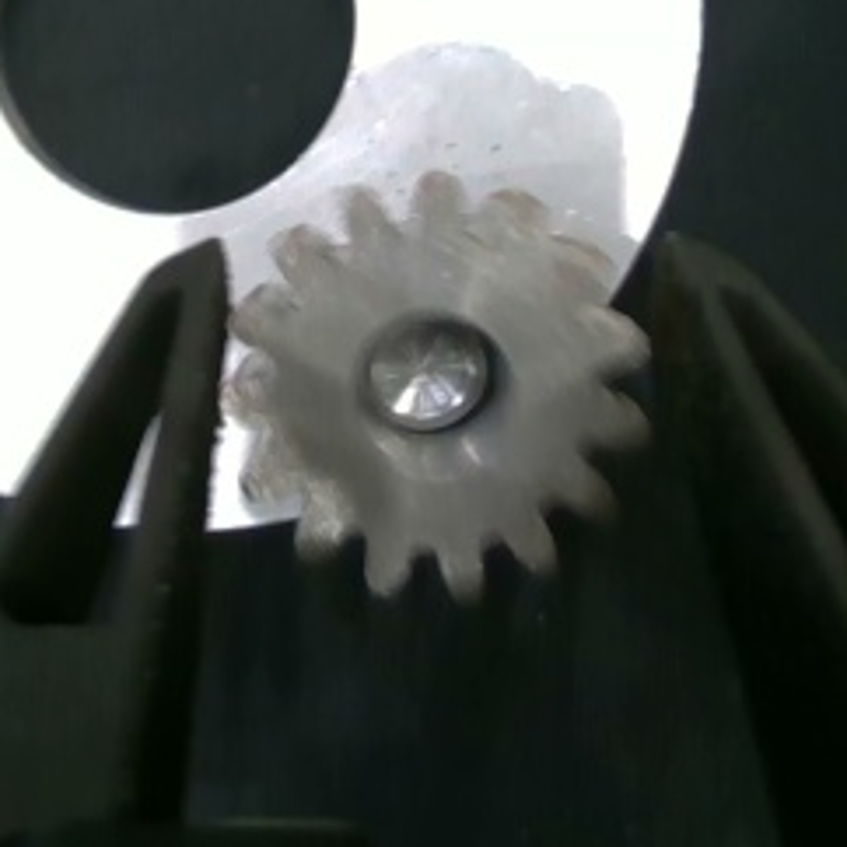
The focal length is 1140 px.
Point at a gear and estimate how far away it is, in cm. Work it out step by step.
Location: (425, 397)
Edge pixels: (437, 176), (437, 565)
Apparent span = 565 − 176 = 389 px
Real span ≈ 3.8 cm
Distance from the camera = focal length × real span ÷ apparent span = 1140 × 3.8 ÷ 389 = 11.1 cm
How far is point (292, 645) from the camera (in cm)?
16.4
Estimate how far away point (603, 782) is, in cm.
16.2
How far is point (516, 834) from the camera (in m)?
0.164
